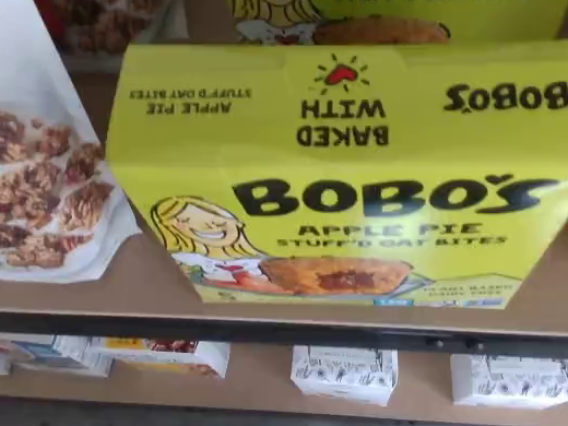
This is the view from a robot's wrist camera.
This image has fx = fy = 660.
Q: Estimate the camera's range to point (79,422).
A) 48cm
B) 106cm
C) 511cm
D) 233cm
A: B) 106cm
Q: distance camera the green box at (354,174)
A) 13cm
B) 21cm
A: B) 21cm
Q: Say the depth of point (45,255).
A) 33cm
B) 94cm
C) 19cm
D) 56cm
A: A) 33cm
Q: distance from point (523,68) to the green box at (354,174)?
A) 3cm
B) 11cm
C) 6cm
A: C) 6cm
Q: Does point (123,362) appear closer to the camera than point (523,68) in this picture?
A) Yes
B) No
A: B) No
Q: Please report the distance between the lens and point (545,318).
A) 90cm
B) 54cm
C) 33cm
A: C) 33cm
